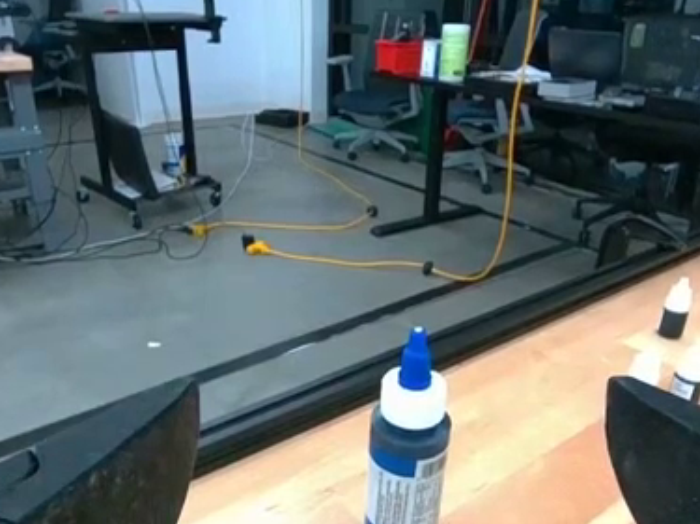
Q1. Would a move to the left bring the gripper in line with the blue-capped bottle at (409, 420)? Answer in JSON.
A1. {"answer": false}

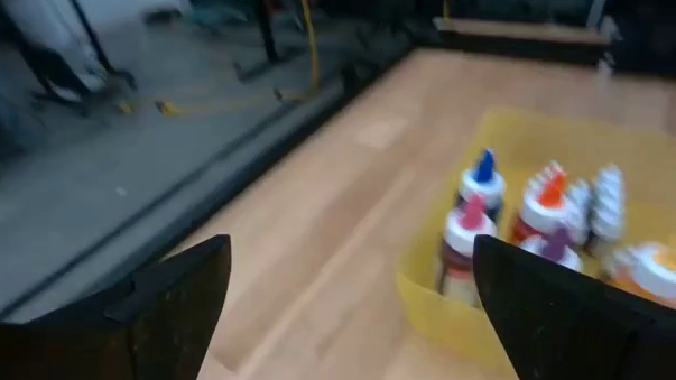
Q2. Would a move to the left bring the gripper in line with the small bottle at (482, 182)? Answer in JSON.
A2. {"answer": false}

